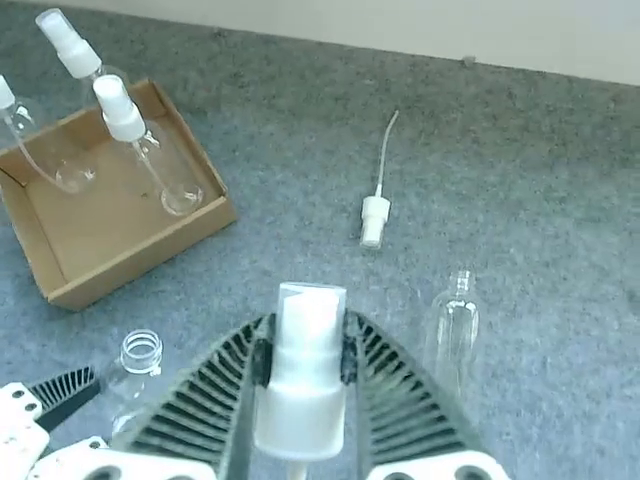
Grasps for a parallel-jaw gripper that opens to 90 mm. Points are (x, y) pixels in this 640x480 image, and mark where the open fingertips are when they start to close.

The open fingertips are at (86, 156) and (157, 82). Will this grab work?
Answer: Yes

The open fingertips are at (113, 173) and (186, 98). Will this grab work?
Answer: No

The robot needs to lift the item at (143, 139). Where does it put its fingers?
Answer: [[111, 165], [141, 79]]

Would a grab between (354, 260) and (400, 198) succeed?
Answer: Yes

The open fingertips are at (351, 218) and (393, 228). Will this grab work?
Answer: Yes

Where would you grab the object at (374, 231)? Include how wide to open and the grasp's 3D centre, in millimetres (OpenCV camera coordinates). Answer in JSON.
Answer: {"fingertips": [[348, 224], [399, 227]], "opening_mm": 42, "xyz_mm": [36, -12, 379]}

